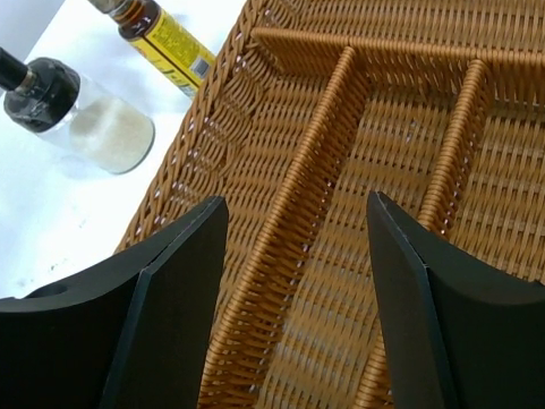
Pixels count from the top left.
Left/right offset of the tray at (536, 153) with respect to the end effector? Answer: 14.1 cm to the right or so.
Robot, how far forward along the gripper's axis is the tray at (536, 153) from your fingertips? Answer: 8.5 cm more.
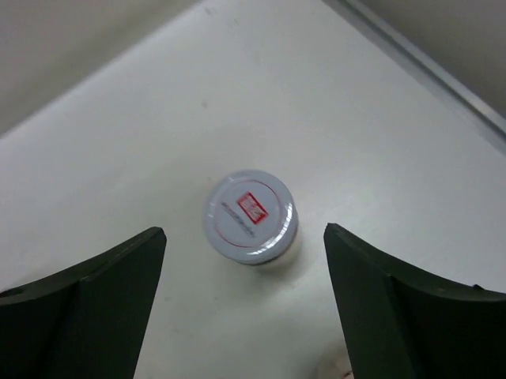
Left/right offset of the pale-capped jar at (251, 217) with respect to the end effector? Answer: 0.4 cm to the right or so.
Robot, how far forward along the gripper's axis is the pale-capped jar at (251, 217) from your fingertips? Answer: 3.6 cm more.
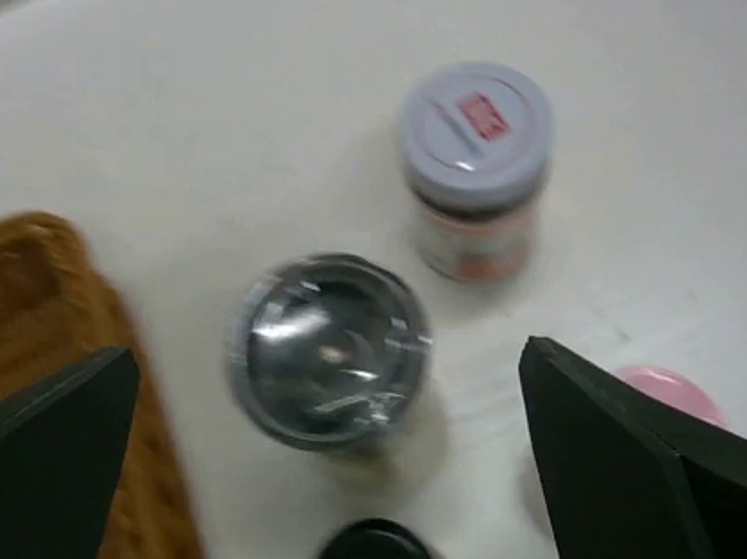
Left/right offset of the silver-lidded jar at (326, 342) with respect to the end effector? Answer: 0.2 cm to the left or so.
Robot, how far forward along the gripper's axis is the silver-lidded jar at (326, 342) from your fingertips? Answer: 3.8 cm more.
